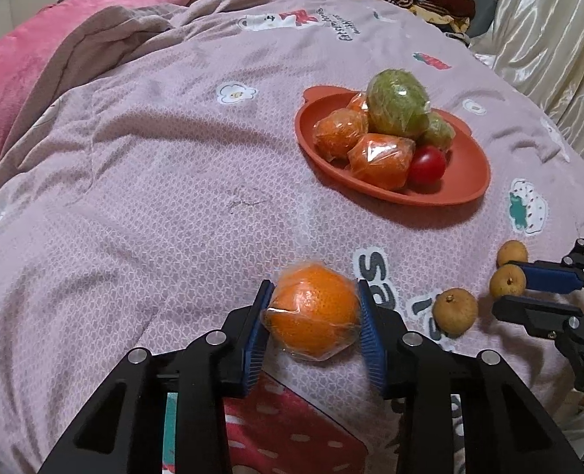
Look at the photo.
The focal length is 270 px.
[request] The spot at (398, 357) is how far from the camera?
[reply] That's 71 millimetres.
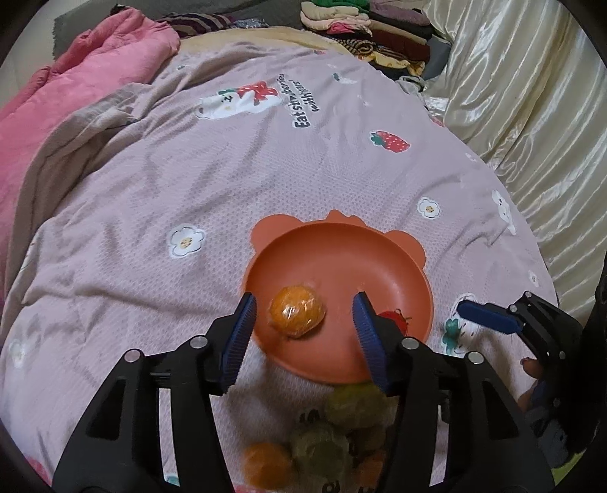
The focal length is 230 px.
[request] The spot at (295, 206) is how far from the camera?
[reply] That's 231 millimetres.
